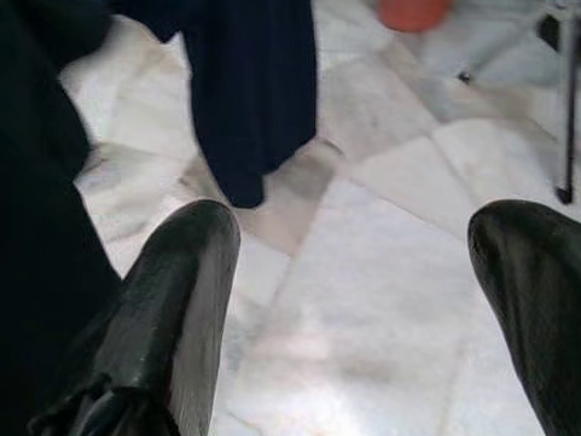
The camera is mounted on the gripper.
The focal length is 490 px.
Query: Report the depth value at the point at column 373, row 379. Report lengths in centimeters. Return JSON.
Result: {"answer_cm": 76.8}
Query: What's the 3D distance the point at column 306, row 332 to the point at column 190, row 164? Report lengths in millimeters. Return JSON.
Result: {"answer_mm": 460}
